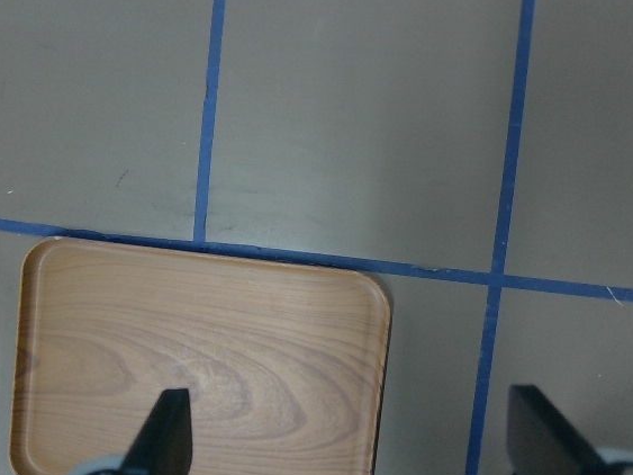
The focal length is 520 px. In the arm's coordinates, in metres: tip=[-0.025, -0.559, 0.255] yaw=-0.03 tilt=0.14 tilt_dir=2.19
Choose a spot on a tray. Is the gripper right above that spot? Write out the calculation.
Tray: pixel (276, 346)
Where the gripper would land: (352, 282)
Offset right in the image ≈ -0.064 m
Offset up in the image ≈ -0.053 m
Image right, in the arm's axes = (cos(yaw), sin(yaw)) = (cos(-0.03), sin(-0.03)) = (1.000, -0.030)
Image up, in the arm's axes = (-sin(yaw), cos(yaw)) = (0.030, 1.000)
Move = offset right · image right + offset up · image up = -0.064 · (1.000, -0.030) + (-0.053) · (0.030, 1.000) = (-0.066, -0.051) m
Target = tip + move = (-0.025, -0.559) + (-0.066, -0.051) = (-0.091, -0.610) m
Distance to move = √((-0.066)² + (-0.051)²) = 0.083 m
Lined up (within 0.02 m)? 0.083 ≥ 0.02, so no
